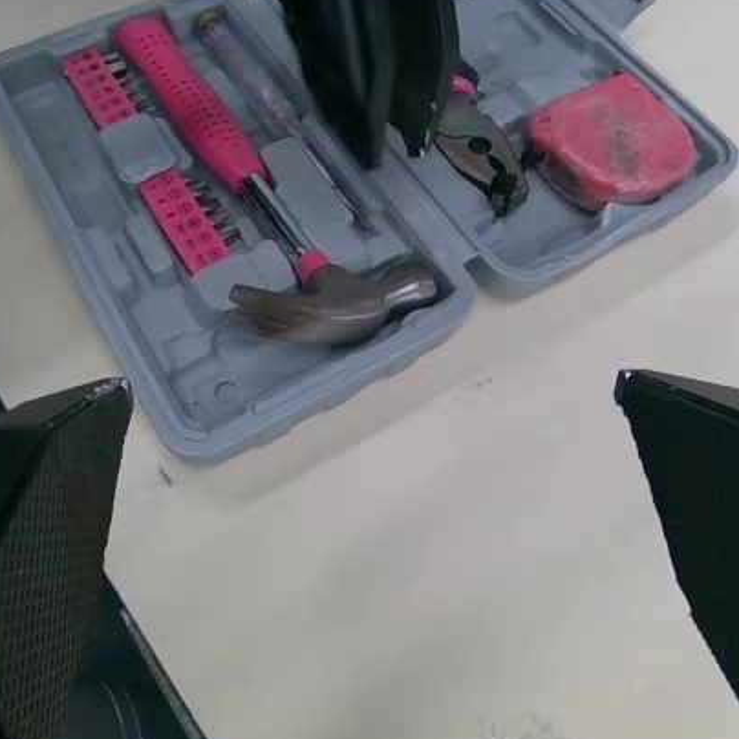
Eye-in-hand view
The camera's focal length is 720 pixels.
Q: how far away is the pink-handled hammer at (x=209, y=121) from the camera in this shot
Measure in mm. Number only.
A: 292
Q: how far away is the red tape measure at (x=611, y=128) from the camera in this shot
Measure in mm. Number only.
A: 288
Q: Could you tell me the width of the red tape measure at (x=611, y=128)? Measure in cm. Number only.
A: 6.2
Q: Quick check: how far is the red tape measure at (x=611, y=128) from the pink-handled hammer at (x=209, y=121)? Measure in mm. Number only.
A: 163
